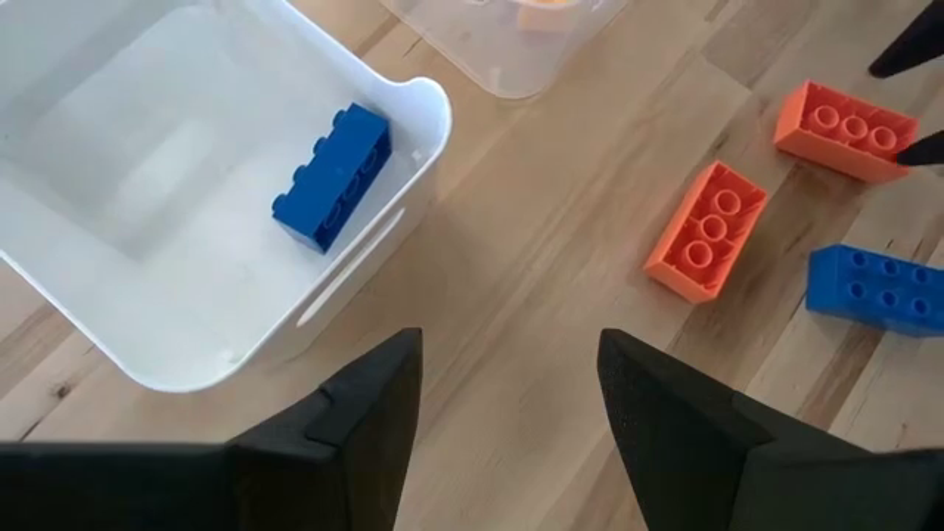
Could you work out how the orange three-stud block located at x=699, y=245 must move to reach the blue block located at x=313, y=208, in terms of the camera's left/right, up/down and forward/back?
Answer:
left by 17.9 centimetres, up by 1.5 centimetres, back by 2.3 centimetres
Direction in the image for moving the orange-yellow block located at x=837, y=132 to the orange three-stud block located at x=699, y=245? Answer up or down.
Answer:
down
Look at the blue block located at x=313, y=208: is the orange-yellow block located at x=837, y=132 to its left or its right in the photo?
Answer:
right
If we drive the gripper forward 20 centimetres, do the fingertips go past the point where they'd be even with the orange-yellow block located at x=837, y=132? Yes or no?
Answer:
yes
